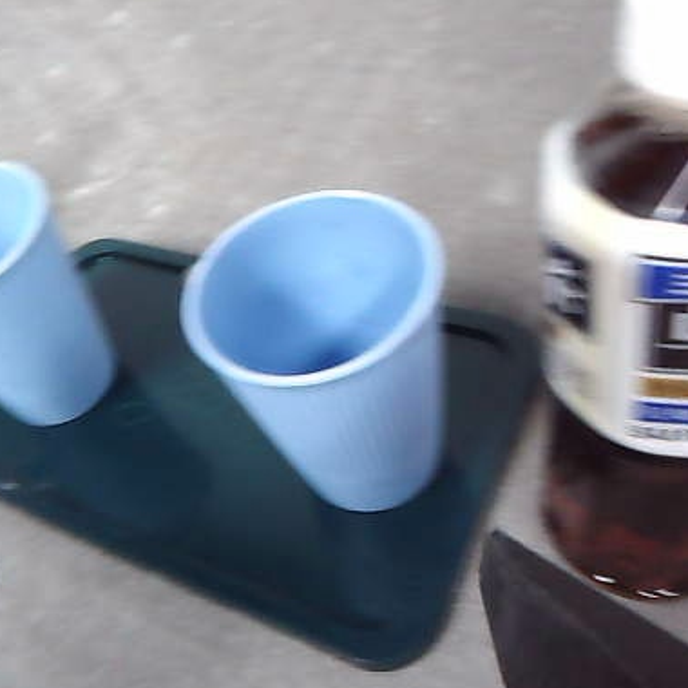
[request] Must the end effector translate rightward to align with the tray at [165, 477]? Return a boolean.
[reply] False
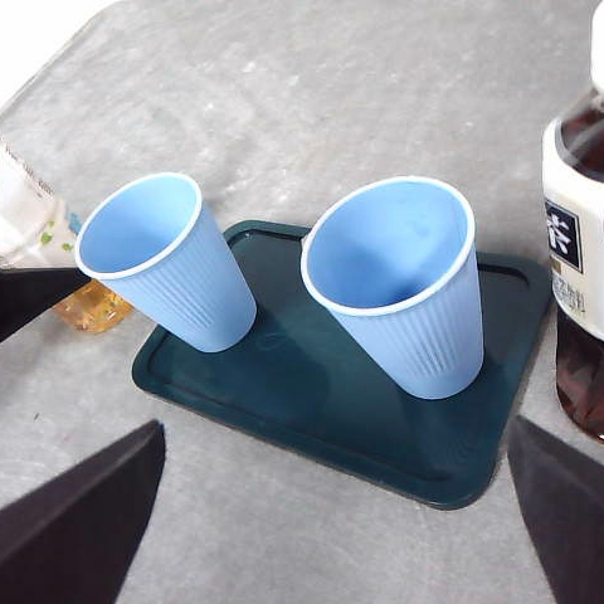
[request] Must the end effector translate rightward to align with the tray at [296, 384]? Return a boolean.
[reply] False
